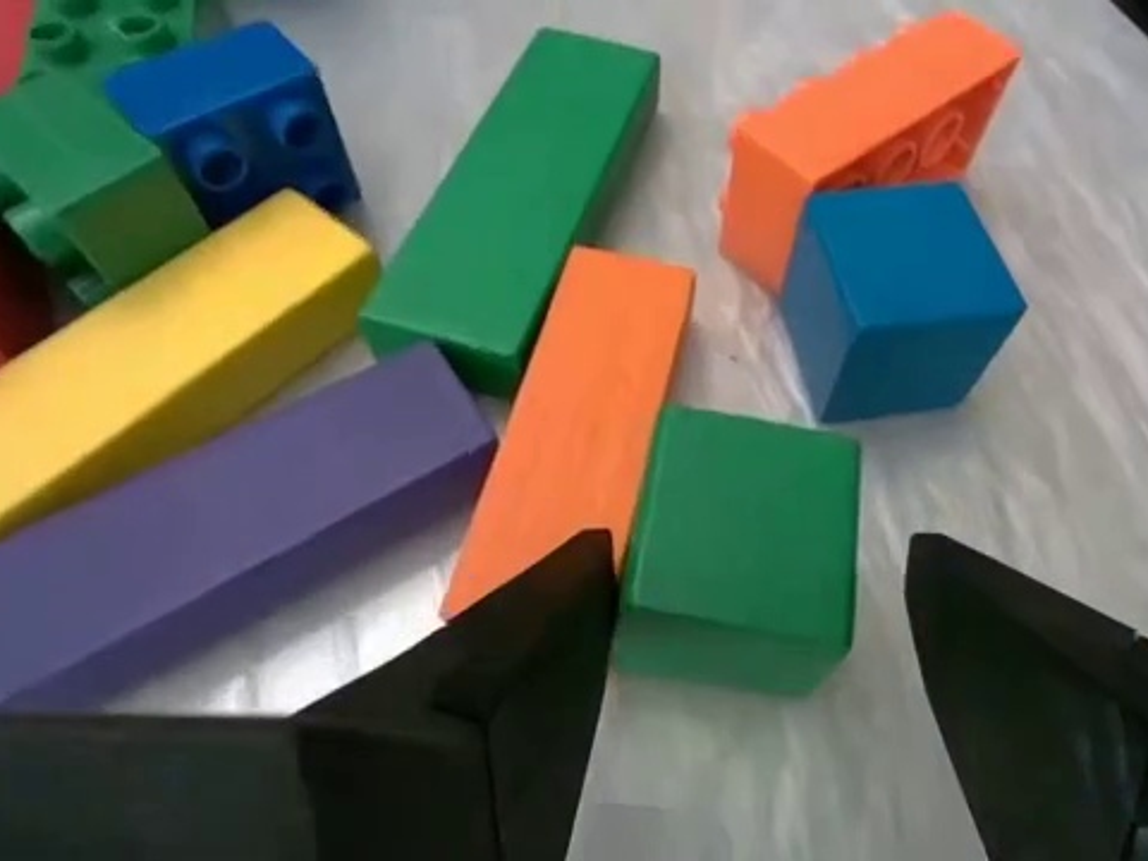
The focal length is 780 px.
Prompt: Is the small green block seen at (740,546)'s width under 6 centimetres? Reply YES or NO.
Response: YES.

